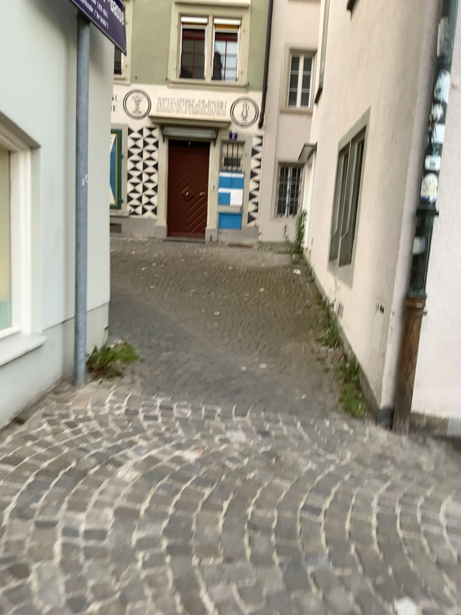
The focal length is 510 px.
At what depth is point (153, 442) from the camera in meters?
2.88

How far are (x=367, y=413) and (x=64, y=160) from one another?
2.68 m

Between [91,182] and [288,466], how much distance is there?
247cm

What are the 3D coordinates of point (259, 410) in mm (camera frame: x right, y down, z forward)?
(192, 725, 3537)

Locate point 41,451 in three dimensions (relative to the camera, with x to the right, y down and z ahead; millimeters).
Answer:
(-978, 748, 2629)

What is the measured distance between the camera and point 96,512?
2.20 metres

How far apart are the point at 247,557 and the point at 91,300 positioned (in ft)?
8.11

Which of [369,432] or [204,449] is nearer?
[204,449]

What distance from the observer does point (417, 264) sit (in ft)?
10.7

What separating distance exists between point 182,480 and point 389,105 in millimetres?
3007

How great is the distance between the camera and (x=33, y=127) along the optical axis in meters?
2.92

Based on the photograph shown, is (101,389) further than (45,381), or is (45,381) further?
(101,389)

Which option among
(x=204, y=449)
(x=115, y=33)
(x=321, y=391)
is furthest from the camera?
(x=321, y=391)

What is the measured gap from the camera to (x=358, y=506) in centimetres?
248

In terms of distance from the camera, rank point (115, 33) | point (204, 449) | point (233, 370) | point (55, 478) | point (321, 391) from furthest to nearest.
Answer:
point (233, 370) > point (321, 391) > point (115, 33) > point (204, 449) > point (55, 478)

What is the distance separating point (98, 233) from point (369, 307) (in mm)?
2177

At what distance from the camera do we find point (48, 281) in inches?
128

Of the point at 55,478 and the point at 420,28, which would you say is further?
the point at 420,28

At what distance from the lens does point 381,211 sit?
3809 millimetres

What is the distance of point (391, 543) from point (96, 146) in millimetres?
3166

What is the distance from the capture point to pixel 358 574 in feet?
6.63

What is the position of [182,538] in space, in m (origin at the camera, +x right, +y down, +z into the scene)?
(-0.20, 0.96, 2.11)

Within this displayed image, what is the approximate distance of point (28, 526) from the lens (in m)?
2.07
